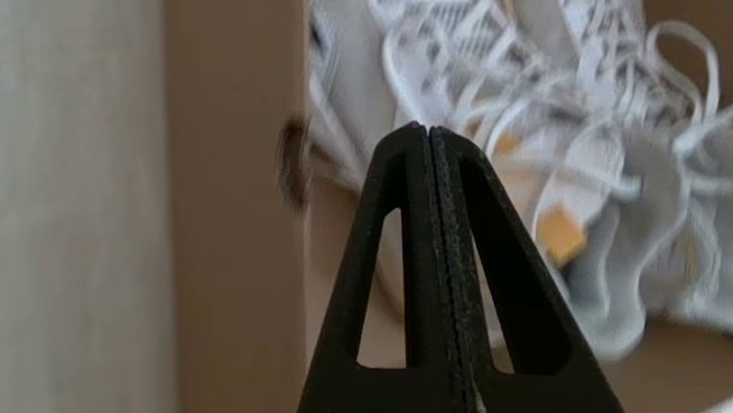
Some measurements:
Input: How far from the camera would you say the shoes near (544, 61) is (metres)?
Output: 0.313 m
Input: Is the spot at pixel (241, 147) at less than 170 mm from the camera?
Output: No
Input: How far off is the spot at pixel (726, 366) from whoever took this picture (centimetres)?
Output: 37.8 cm
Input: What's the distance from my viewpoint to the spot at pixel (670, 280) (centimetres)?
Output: 35.6 cm
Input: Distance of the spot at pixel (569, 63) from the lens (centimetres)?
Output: 34.8 cm
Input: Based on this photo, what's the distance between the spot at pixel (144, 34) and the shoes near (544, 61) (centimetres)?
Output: 17.0 cm
